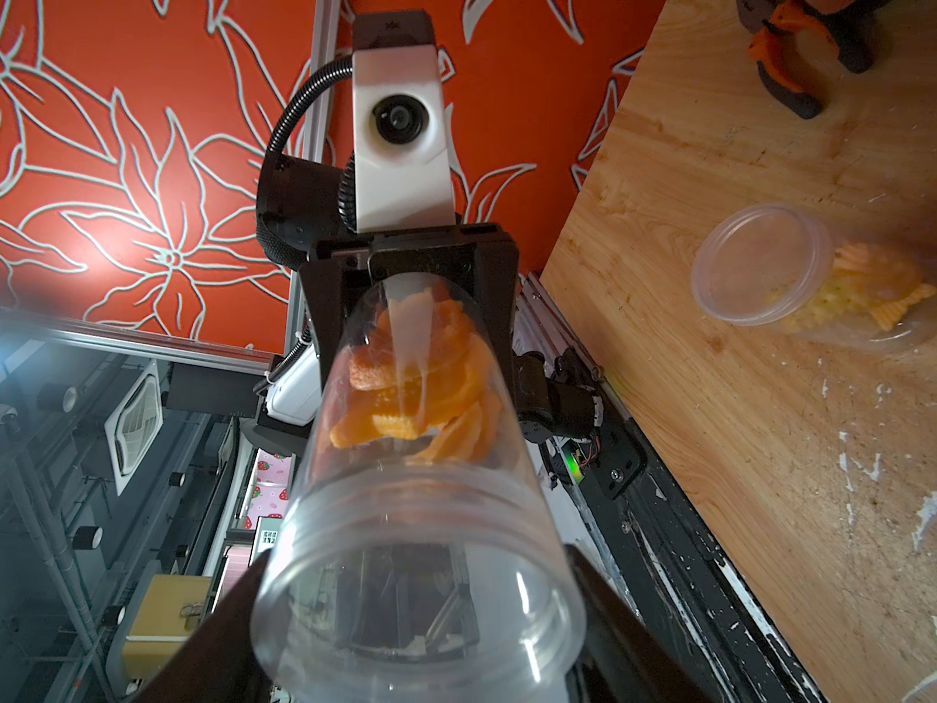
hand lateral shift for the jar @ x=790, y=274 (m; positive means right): 0.19
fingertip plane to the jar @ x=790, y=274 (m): 0.14
